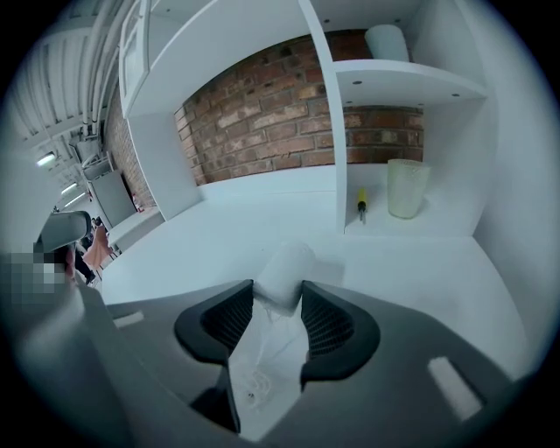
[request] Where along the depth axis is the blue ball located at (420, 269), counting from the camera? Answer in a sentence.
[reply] I can't answer that: there isn't a blue ball in the photo.
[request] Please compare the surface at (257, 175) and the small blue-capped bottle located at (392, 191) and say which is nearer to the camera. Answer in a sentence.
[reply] I can't spot any small blue-capped bottle.
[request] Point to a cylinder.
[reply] (284, 269)
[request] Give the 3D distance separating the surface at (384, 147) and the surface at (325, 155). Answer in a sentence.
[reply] The 3D distance between the surface at (384, 147) and the surface at (325, 155) comes to 214 millimeters.
